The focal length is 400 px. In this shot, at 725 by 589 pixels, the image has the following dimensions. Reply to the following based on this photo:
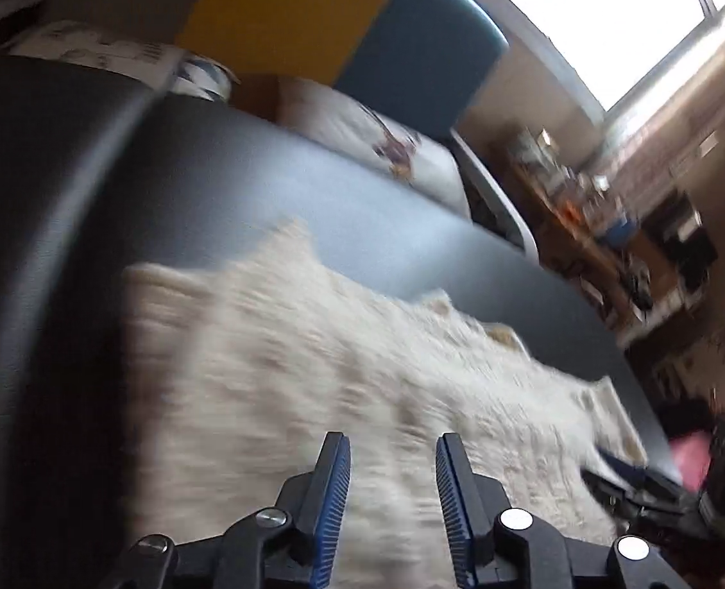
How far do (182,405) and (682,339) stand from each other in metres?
2.979

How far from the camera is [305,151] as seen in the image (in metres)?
0.386

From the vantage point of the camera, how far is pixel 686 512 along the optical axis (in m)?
0.169

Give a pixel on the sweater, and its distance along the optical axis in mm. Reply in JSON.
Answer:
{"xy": [337, 404], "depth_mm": 173}

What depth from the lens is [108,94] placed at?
0.859ft

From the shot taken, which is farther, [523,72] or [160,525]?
[523,72]

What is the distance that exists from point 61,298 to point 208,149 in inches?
7.37

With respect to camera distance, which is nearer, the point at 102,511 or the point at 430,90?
the point at 102,511

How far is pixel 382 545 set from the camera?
136mm

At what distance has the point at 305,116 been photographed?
2.257 ft

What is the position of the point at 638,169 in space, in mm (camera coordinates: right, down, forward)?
(1140, -565, 1302)

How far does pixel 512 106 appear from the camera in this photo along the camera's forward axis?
49.49 inches

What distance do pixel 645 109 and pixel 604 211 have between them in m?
0.539

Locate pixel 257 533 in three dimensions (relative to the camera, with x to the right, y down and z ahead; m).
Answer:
(-0.022, 0.048, 0.068)

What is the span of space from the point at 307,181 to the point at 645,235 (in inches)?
86.78

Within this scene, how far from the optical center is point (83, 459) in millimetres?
111

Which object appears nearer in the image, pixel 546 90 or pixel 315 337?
pixel 315 337

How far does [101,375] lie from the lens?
13.7 centimetres
